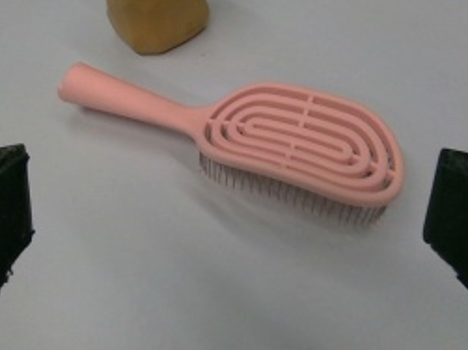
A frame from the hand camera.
the handle at column 88, row 88 breadth: 2.2 cm.
the tan pouch range from camera: 30.2 cm.
distance from camera to the pink hairbrush: 22.7 cm.
point-to-point distance the handle at column 88, row 88–the tan pouch at column 157, row 6: 8.2 cm.
